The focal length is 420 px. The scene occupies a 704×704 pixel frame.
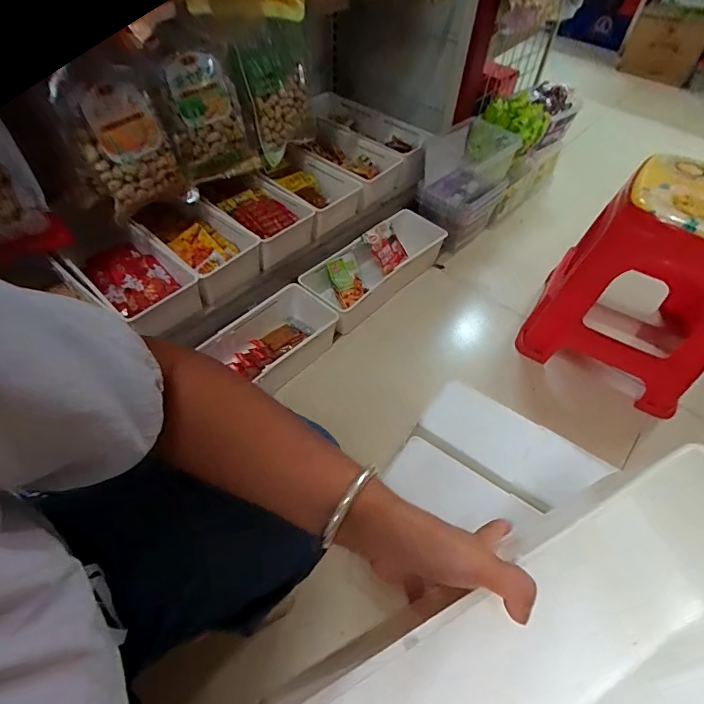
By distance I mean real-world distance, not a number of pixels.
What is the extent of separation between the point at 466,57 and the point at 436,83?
0.15 metres

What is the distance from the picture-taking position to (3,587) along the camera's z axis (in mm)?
177

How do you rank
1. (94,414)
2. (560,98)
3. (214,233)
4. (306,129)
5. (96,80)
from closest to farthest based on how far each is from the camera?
(94,414) → (96,80) → (214,233) → (306,129) → (560,98)

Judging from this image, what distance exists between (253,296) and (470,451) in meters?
0.50

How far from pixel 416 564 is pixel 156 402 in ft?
0.64

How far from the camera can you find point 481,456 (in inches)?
26.56

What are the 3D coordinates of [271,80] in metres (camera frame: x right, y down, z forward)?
(-0.158, -0.535, 0.834)

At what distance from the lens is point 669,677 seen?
31.8cm

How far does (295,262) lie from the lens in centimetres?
87.7

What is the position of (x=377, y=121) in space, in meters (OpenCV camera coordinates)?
(0.070, -0.618, 1.134)

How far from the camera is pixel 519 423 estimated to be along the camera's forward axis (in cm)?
68.5

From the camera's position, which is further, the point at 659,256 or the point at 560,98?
the point at 560,98

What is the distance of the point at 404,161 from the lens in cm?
100.0

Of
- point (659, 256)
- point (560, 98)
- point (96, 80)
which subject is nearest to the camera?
point (96, 80)

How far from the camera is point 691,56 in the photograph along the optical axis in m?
1.84

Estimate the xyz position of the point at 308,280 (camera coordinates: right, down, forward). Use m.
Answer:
(-0.095, -0.156, 0.928)

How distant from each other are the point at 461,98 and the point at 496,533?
106.9 cm

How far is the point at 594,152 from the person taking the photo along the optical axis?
5.583ft

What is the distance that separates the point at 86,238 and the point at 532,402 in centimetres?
95.0

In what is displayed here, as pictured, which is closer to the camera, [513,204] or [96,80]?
[96,80]

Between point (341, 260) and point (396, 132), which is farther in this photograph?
point (396, 132)

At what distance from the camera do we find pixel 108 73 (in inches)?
20.72

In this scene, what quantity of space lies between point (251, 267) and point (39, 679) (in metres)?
0.69
